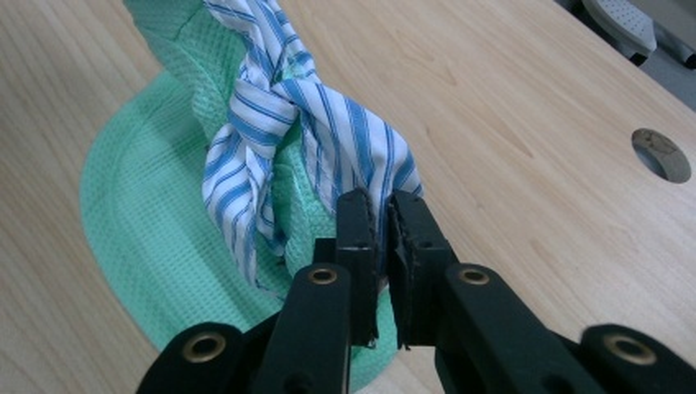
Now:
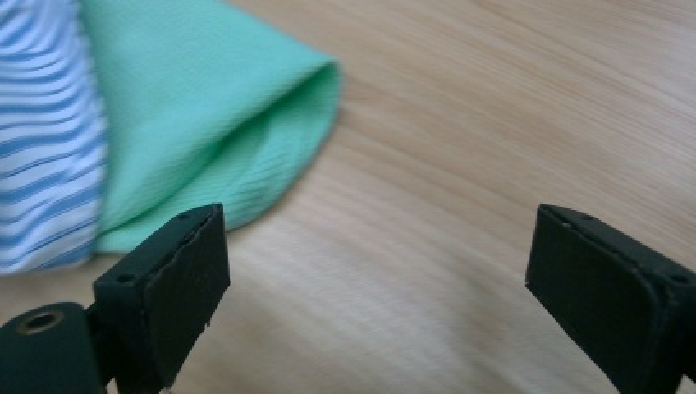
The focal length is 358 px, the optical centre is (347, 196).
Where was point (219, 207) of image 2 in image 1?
on the gripper
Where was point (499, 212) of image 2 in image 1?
out of view
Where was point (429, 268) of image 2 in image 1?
out of view
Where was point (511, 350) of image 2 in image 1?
out of view
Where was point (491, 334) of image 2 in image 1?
out of view
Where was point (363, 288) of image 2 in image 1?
out of view
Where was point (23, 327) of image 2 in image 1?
on the gripper
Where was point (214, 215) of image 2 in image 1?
on the gripper
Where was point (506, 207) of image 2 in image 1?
out of view
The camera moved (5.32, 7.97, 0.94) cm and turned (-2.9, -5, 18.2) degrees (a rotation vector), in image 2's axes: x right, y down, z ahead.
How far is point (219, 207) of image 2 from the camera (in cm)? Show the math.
Match in image 1: it moves with the camera, so can't triangulate
Depth by eye ≈ 8.9 cm
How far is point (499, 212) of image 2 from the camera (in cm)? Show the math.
Match in image 1: out of view, so can't triangulate
Depth by eye ≈ 12.9 cm
